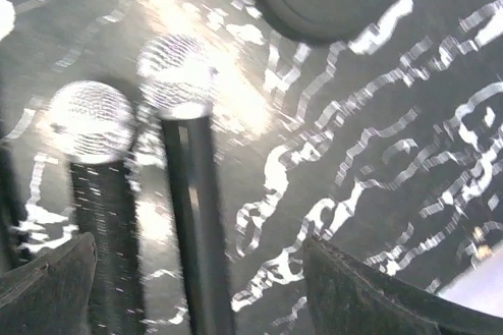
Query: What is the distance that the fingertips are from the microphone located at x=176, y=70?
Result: 4.9 in.
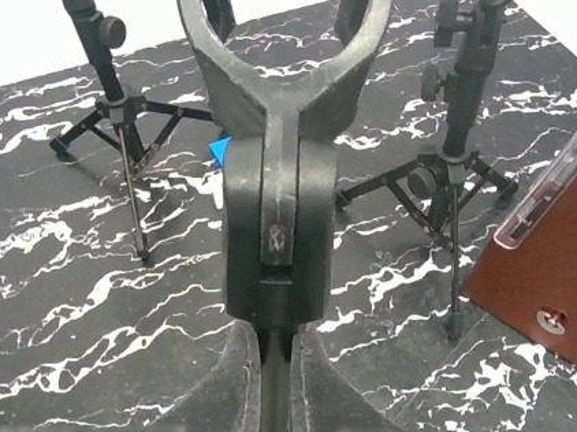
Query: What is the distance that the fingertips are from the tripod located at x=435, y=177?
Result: 10.0 in.
